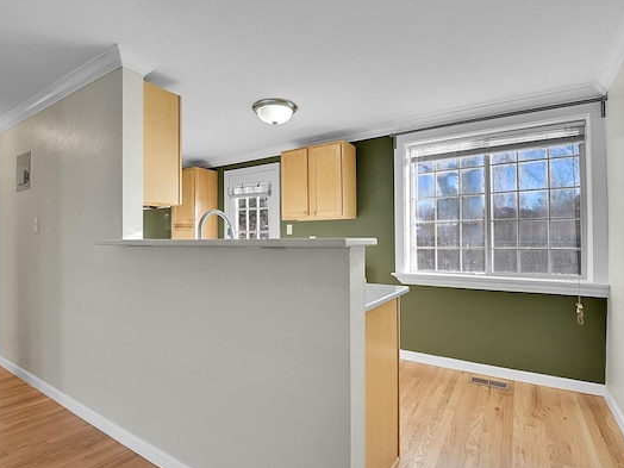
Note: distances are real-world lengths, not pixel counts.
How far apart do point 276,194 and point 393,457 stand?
3.36 meters

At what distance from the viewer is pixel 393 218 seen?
384 cm

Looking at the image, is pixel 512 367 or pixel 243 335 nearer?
pixel 243 335

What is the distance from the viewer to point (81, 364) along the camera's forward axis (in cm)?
238

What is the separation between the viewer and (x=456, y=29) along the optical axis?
2.06m

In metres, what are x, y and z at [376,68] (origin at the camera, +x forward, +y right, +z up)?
(2.51, 0.42, 1.09)

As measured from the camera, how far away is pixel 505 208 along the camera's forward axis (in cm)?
332

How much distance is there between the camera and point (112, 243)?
79.7 inches

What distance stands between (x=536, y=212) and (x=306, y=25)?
95.1 inches

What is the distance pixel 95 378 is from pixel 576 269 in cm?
359

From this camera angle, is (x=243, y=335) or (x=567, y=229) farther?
(x=567, y=229)

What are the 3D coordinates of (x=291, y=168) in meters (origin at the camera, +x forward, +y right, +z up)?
(4.21, -0.24, 0.73)

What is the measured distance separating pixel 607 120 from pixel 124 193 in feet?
10.9

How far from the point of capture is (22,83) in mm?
2511

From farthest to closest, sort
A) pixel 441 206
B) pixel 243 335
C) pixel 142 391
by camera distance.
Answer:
1. pixel 441 206
2. pixel 142 391
3. pixel 243 335

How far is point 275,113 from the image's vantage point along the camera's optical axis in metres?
2.97

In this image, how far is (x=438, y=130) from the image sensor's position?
353cm

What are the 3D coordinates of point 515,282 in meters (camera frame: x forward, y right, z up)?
(3.11, 1.64, -0.40)

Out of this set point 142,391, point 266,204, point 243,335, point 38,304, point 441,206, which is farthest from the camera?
point 266,204

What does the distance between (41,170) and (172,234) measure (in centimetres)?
260

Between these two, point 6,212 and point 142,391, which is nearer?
point 142,391

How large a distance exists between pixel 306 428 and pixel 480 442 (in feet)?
4.44

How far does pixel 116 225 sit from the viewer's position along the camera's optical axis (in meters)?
2.14
